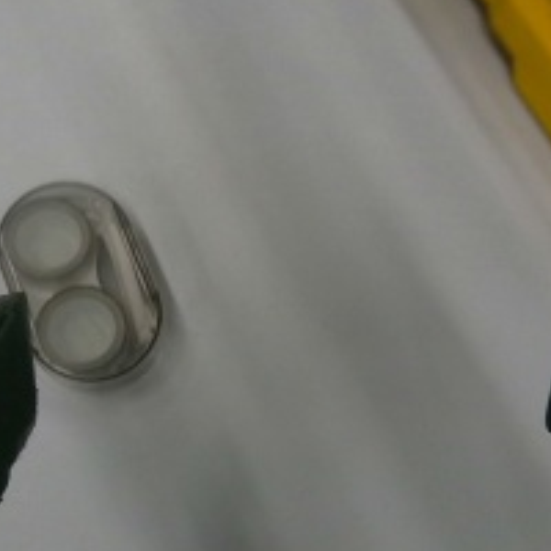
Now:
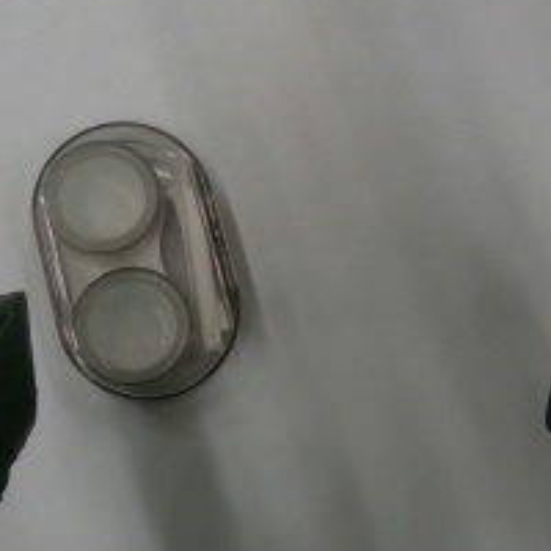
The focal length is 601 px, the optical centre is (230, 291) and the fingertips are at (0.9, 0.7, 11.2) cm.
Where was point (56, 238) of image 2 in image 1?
[16, 270]
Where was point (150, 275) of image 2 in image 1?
[91, 290]
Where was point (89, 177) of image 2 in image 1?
[37, 225]
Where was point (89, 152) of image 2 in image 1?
[36, 207]
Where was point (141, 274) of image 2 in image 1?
[84, 290]
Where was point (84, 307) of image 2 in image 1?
[43, 320]
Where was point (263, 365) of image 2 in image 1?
[185, 351]
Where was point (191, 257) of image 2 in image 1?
[121, 275]
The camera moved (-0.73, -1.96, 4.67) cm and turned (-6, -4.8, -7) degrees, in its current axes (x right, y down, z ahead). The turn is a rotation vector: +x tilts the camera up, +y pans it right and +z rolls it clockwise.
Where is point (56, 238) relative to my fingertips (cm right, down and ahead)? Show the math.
Same point in image 1: (16, 270)
Lens distortion: small
Without the rotation = (16, 270) rotated by (6, 4.8, 7) degrees = (77, 185)
Parallax in y = 185 − 238 = -53 px
Pixels from centre = 185 − 291 = -106 px
Depth = (focal length × move down − pixels from centre × move ahead) / parallax = (601 × (-1.96) − (-106) × 4.67) / (-53) = (-1177.96 − (-495.02)) / (-53) = -682.94 / (-53) = 12.9 cm
Right of the camera = (x − centre x) × depth / focal length = (56 − 230) × 12.9 / 601 = -3.7 cm
Down from the camera = (y − centre y) × depth / focal length = (238 − 291) × 12.9 / 601 = -1.1 cm
Offset = (right, down, depth) − fingertips = (-3.7, -1.1, 12.9) − (0.9, 0.7, 11.2) = (-4.6, -1.8, 1.7) cm
Would the fingertips close on that exact spot? no
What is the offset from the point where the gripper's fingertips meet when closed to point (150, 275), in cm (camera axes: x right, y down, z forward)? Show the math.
Same point in image 1: (91, 290)
Lens distortion: small
Without the rotation = (91, 290) rotated by (6, 4.8, 7) degrees = (147, 214)
Parallax in y = 214 − 275 = -61 px
Pixels from centre = 214 − 291 = -77 px
Depth = (focal length × move down − pixels from centre × move ahead) / parallax = (601 × (-1.96) − (-77) × 4.67) / (-61) = (-1177.96 − (-359.59)) / (-61) = -818.37 / (-61) = 13.4 cm
Right of the camera = (x − centre x) × depth / focal length = (150 − 230) × 13.4 / 601 = -1.8 cm
Down from the camera = (y − centre y) × depth / focal length = (275 − 291) × 13.4 / 601 = -0.4 cm
Offset = (right, down, depth) − fingertips = (-1.8, -0.4, 13.4) − (0.9, 0.7, 11.2) = (-2.7, -1.1, 2.2) cm
Would the fingertips close on that exact spot? no
